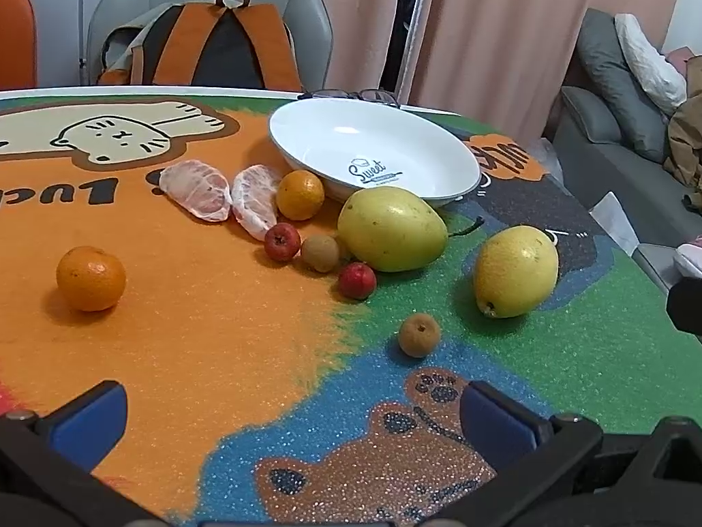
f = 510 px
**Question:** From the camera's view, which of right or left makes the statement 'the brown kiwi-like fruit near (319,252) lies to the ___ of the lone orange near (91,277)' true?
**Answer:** Right.

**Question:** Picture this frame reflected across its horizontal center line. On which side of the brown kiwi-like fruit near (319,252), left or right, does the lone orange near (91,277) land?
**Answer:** Left.

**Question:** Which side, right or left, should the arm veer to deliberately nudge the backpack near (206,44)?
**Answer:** Left.

